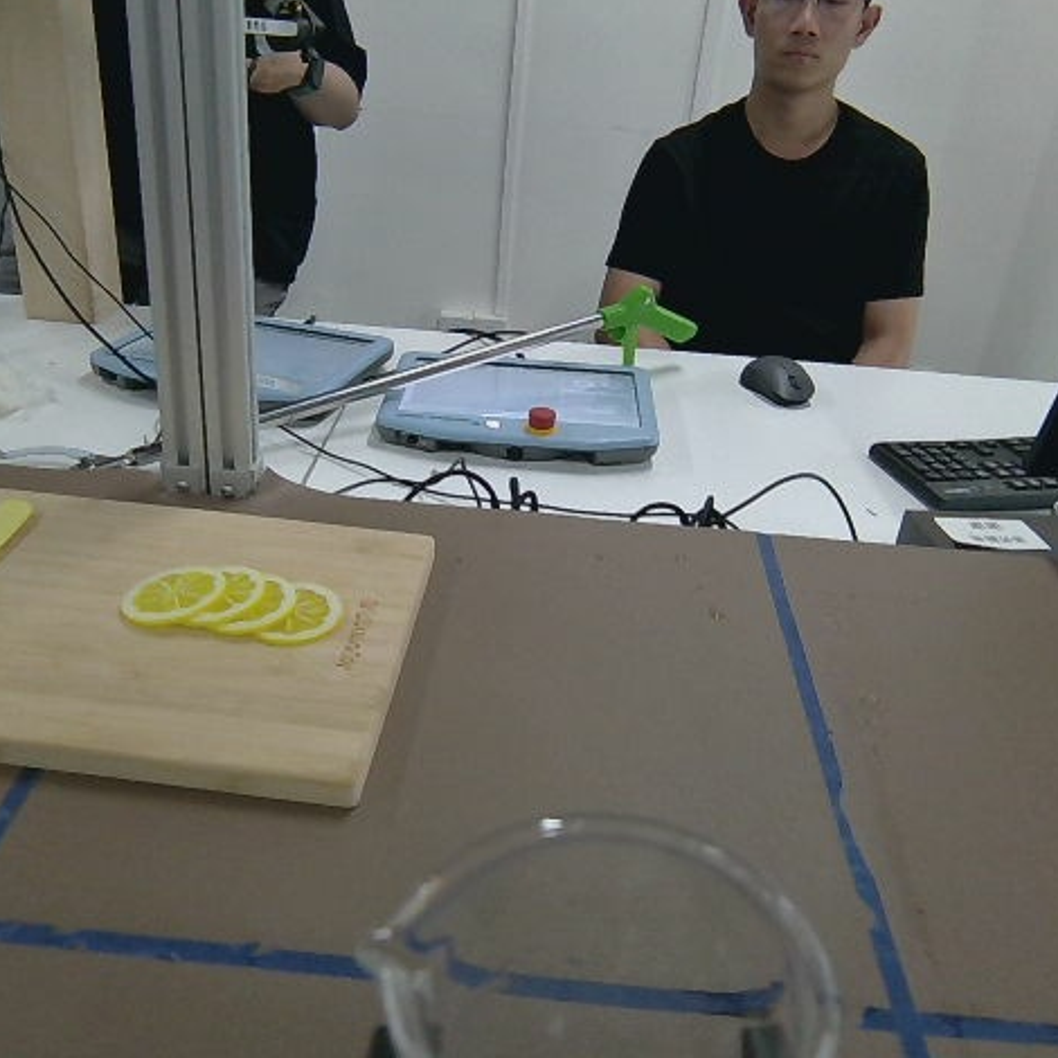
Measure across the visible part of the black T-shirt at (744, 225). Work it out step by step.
Physical span ≈ 46.5 cm
Opposite edges: (623, 216), (924, 239)
Apparent span = √((924 − 623)² + (239 − 216)²) = 302 px
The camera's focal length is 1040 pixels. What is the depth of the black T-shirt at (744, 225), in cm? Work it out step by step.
Distance from the camera = focal length × physical span / apparent span = 1040 × 46.5 / 302 = 160.1 cm
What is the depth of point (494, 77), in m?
2.412
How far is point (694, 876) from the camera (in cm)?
42.9
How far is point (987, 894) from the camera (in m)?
0.478
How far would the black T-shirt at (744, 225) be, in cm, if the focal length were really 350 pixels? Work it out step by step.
Distance from the camera = focal length × physical span / apparent span = 350 × 46.5 / 302 = 53.9 cm
